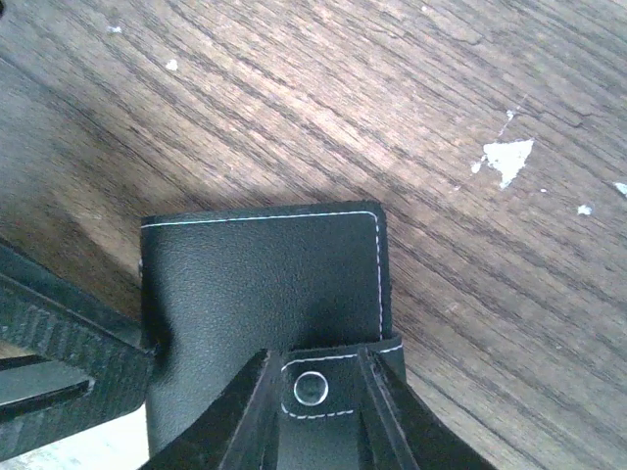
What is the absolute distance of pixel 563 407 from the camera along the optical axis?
126 mm

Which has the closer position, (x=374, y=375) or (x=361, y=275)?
(x=374, y=375)

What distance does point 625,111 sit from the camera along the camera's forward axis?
12.9 cm

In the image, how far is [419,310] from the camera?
129 millimetres

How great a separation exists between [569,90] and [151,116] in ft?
0.48

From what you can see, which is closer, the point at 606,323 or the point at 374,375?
the point at 374,375

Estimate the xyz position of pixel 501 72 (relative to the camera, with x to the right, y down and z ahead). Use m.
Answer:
(0.066, -0.056, 0.131)

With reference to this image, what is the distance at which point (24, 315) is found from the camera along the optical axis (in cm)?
8.5

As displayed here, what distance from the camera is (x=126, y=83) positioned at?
137 mm

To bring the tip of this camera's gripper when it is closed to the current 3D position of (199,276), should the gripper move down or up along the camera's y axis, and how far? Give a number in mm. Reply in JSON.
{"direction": "up", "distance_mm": 22}

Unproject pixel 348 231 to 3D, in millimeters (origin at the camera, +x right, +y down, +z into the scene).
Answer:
(11, -1, 112)

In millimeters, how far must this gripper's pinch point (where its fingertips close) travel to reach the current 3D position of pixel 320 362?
8

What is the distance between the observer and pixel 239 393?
70mm

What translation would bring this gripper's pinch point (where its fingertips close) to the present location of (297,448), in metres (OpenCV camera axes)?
(-0.005, 0.023, 0.006)

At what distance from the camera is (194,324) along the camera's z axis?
111 millimetres

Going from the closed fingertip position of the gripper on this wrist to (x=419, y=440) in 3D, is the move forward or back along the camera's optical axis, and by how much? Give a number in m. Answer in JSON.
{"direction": "back", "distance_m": 0.039}

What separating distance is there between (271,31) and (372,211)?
7.7 cm

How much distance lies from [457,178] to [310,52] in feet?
0.22

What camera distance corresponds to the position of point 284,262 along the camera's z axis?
0.365 feet

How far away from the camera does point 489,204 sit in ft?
0.42

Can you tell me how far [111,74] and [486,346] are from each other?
0.535 feet

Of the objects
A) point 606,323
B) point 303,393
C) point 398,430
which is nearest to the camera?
point 398,430

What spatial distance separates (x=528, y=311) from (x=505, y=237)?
1.03 inches

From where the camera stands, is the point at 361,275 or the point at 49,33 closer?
the point at 361,275

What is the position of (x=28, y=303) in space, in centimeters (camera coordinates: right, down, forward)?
(-6.4, 1.5, 8.5)

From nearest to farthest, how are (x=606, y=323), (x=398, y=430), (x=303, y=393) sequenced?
1. (x=398, y=430)
2. (x=303, y=393)
3. (x=606, y=323)

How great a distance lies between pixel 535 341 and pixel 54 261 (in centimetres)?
17.0
